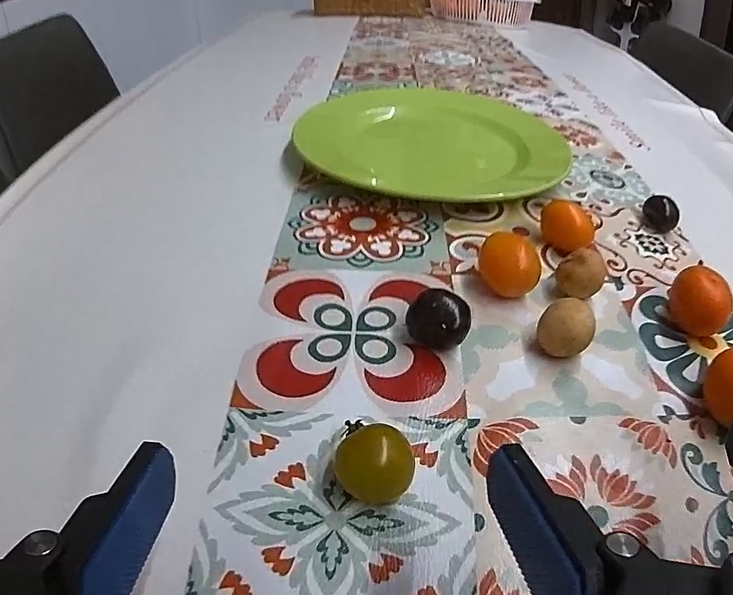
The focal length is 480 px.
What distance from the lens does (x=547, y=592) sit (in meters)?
0.07

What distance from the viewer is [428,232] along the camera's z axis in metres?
0.29

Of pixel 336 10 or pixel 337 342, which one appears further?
pixel 336 10

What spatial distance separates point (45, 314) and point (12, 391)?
5.7 cm

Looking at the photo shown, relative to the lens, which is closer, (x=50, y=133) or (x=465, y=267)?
(x=465, y=267)

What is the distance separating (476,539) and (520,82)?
22.39 inches

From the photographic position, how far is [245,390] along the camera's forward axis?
19.7cm

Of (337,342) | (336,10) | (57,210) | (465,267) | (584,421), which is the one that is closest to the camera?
(584,421)

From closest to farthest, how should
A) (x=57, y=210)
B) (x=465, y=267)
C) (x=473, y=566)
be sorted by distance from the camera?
(x=473, y=566) → (x=465, y=267) → (x=57, y=210)

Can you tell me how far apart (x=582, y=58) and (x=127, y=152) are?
2.572ft

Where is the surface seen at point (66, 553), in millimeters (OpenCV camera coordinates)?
(-52, 45, 62)

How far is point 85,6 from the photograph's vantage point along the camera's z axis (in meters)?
0.99

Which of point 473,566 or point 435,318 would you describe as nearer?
point 473,566

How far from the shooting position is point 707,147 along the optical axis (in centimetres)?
45.6

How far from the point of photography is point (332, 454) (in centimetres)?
17.5

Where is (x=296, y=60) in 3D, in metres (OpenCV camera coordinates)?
(-0.096, -0.344, 0.618)

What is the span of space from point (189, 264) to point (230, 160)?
138 millimetres

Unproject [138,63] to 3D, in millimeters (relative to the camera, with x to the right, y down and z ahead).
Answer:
(-748, -803, 1322)

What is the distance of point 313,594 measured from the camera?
0.438 ft

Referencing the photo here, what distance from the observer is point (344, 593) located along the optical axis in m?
0.13

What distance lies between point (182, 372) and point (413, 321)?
0.11 m

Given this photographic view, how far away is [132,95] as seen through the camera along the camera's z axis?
1.808 feet

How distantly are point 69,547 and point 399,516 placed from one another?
0.12m
